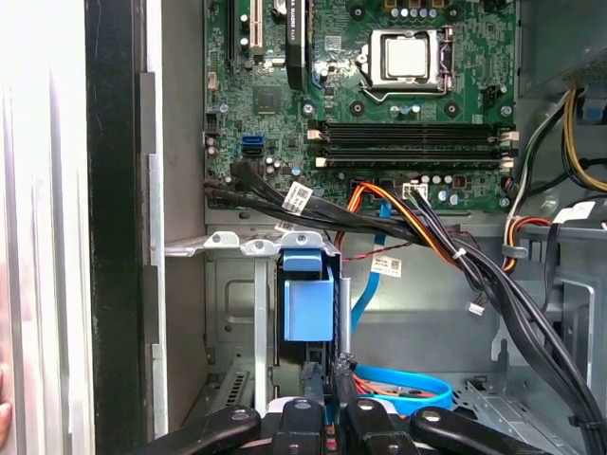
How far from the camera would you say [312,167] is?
29.6cm

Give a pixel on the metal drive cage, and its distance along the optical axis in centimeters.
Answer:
(242, 245), 16.0 centimeters

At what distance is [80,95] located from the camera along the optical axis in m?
0.31

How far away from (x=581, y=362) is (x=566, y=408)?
4.4cm

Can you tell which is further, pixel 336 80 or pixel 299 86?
pixel 336 80

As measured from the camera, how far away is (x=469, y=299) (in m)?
0.32

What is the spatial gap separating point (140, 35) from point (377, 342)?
0.28 meters

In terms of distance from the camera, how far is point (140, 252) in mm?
145

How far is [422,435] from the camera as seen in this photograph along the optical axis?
0.309 feet

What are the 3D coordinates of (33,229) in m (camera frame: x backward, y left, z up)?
(-0.318, 0.230, 0.003)

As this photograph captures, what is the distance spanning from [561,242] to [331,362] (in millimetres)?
179

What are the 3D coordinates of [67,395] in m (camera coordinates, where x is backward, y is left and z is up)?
(-0.328, 0.207, -0.144)

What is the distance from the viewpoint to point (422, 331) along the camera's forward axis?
1.060 ft

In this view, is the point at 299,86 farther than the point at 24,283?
No

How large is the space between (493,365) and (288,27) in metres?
0.31

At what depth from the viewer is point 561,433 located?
0.24m

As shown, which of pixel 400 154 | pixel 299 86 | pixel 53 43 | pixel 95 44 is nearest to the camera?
pixel 95 44

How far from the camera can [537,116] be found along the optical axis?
30.5cm
